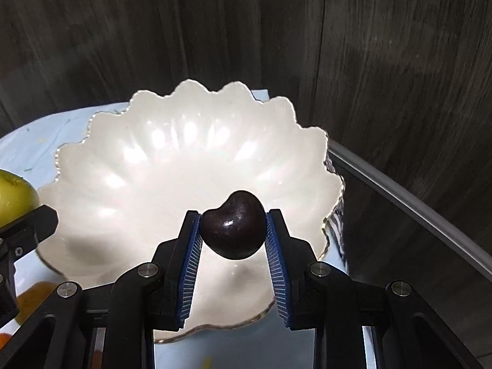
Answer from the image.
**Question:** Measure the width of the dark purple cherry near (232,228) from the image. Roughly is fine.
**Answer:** 3 cm

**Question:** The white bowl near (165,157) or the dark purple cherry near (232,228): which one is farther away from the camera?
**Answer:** the white bowl

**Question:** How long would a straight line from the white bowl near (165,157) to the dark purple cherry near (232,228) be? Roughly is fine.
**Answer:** 24 cm

